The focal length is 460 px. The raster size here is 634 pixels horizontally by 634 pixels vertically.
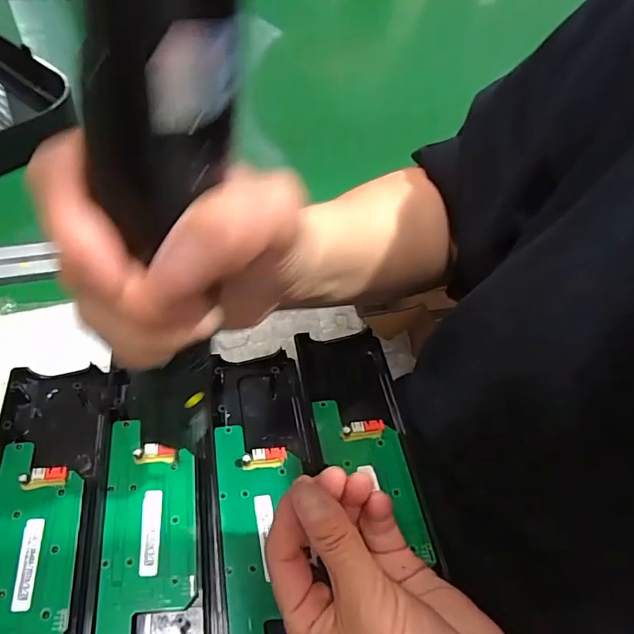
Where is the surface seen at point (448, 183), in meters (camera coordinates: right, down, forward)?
(0.077, -0.080, 0.324)

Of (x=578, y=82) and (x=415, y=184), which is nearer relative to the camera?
(x=578, y=82)

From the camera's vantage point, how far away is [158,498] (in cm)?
26.4

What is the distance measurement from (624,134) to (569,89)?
0.048 m

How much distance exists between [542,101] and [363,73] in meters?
0.900

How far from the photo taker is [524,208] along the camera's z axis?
0.261 m

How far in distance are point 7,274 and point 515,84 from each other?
395mm

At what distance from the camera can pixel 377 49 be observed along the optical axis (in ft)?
3.431

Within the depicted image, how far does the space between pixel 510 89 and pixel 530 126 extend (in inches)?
1.54

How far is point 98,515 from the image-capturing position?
0.250m

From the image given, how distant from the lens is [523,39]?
112.3 centimetres

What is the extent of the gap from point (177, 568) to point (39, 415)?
0.475 feet

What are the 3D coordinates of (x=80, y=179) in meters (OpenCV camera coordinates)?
(-0.065, -0.037, 0.120)

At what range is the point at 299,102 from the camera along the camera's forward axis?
41.02 inches

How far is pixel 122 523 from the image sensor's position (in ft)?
0.821

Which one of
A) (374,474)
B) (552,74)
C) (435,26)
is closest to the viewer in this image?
(552,74)

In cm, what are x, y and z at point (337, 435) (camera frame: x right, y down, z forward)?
(1.0, 8.3, 31.3)

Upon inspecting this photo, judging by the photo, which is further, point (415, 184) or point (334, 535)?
point (415, 184)

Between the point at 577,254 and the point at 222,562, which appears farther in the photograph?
the point at 222,562

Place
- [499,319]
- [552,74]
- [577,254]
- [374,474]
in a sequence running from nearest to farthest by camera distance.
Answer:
[577,254] → [499,319] → [552,74] → [374,474]

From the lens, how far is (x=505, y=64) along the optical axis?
1.138 m

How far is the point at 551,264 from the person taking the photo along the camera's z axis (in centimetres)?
21.3

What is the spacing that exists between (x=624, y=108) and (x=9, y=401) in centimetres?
36.7
